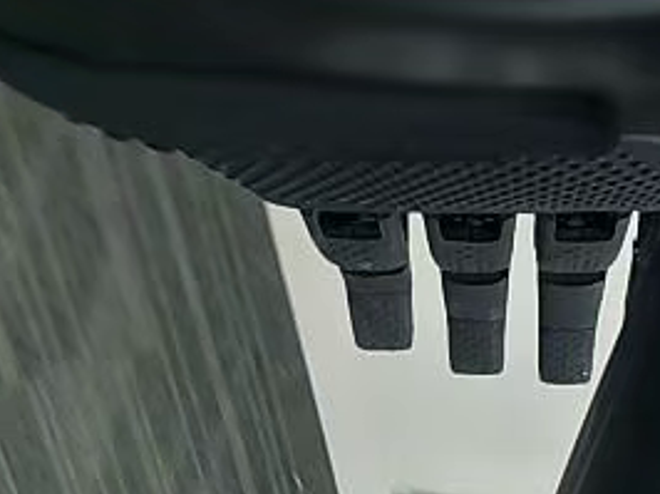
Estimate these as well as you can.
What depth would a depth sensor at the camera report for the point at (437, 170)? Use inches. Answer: 4
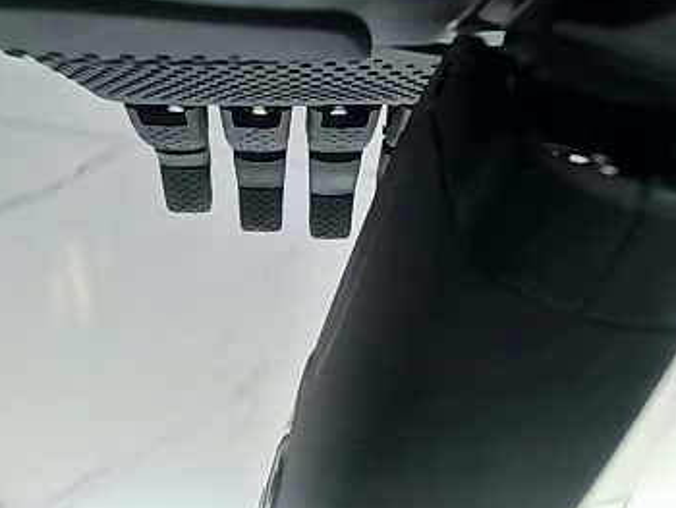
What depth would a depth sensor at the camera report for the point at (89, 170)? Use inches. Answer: 26
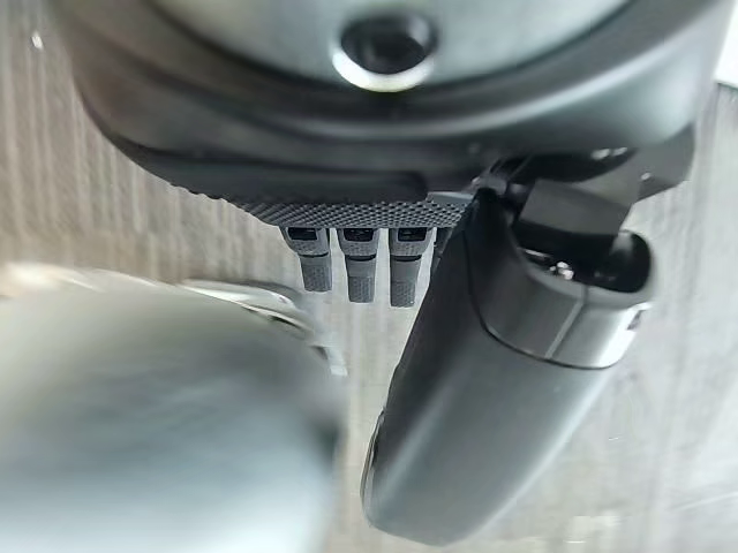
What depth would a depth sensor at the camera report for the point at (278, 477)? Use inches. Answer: 4
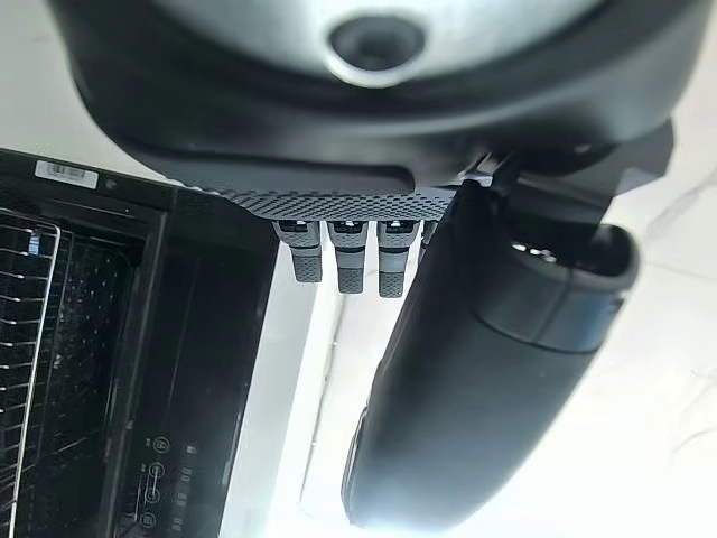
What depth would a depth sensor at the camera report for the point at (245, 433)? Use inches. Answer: 11
